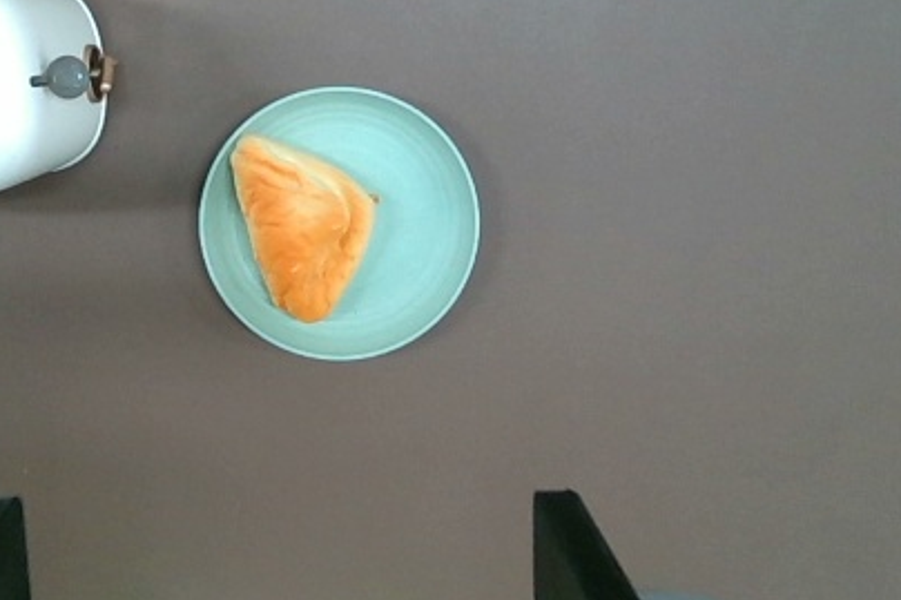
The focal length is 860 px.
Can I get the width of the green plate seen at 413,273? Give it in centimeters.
20.0
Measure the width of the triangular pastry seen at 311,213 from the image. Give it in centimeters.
9.7
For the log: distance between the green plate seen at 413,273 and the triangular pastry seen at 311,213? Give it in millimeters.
100
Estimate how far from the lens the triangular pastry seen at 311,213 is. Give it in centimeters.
58.6
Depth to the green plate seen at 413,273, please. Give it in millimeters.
636
